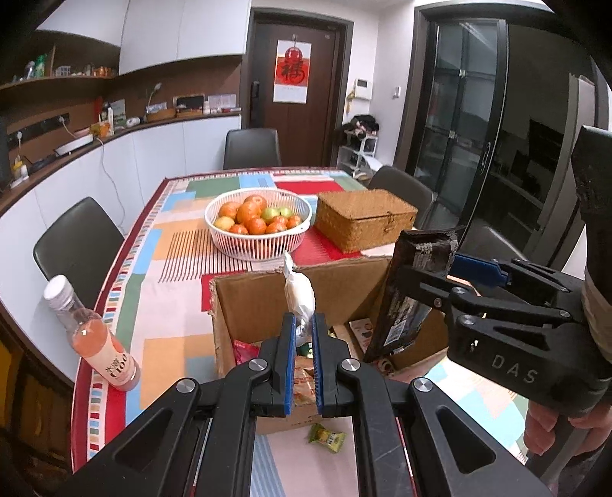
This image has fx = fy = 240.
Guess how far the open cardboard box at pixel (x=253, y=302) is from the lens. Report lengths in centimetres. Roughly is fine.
27 centimetres
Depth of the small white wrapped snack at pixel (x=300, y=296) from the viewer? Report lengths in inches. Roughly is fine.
5 inches
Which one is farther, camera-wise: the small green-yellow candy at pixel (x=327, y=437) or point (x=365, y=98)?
point (x=365, y=98)
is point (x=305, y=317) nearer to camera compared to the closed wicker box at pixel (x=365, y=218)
yes
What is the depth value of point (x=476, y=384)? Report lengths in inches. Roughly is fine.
11 inches
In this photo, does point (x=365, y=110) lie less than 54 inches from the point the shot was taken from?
no
